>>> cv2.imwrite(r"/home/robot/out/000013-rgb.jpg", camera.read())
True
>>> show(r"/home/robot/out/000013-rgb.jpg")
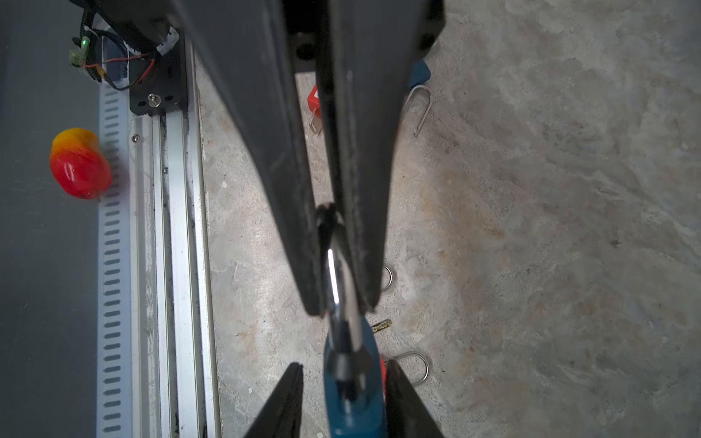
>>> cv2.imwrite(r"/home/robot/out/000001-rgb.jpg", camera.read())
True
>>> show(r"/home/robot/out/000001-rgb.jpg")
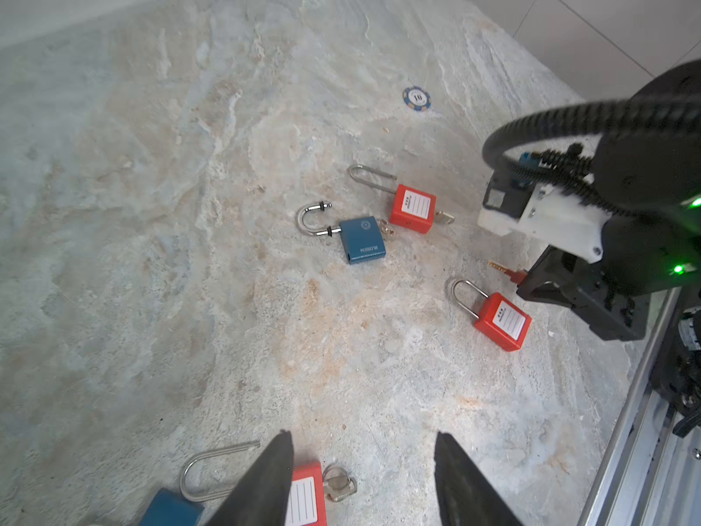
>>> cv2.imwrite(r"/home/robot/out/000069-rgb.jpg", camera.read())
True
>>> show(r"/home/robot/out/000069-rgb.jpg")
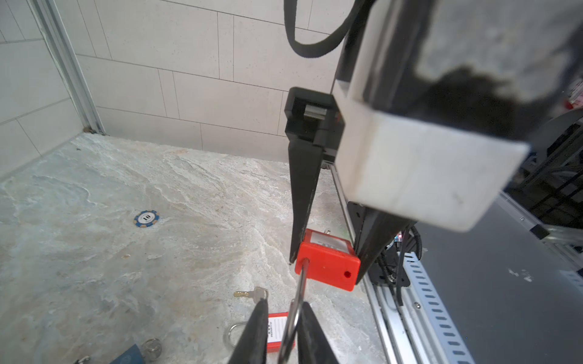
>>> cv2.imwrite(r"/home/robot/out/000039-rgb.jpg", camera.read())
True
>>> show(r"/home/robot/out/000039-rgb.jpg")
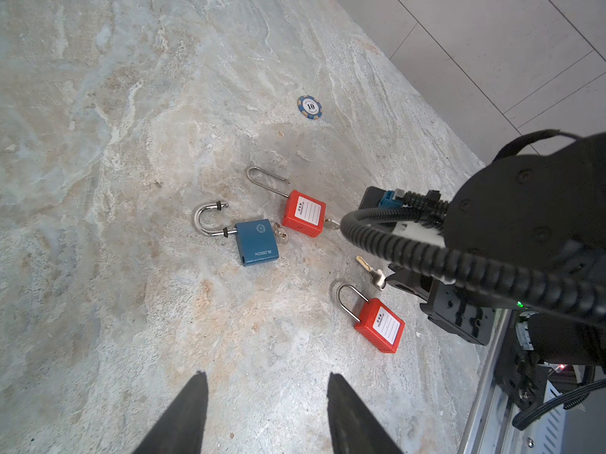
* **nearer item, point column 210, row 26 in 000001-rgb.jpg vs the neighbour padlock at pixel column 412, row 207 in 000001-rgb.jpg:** The neighbour padlock at pixel column 412, row 207 in 000001-rgb.jpg
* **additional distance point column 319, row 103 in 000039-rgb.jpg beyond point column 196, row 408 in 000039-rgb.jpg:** 34.5 centimeters
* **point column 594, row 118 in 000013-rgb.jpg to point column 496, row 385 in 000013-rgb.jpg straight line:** 29.4 centimeters
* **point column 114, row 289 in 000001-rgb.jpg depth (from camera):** 26.5 centimeters
